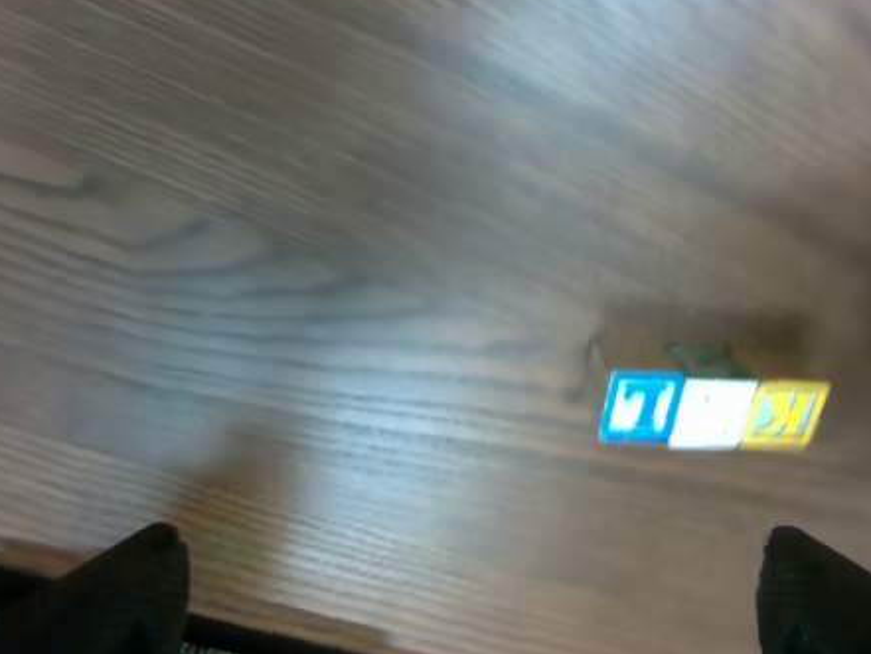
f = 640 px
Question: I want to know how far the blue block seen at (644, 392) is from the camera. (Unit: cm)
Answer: 25

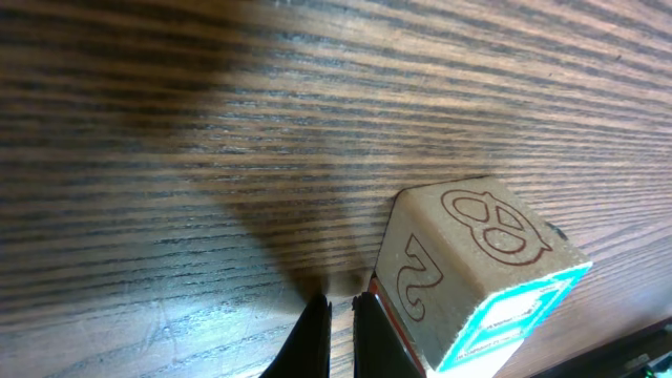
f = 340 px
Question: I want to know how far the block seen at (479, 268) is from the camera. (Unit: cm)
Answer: 6

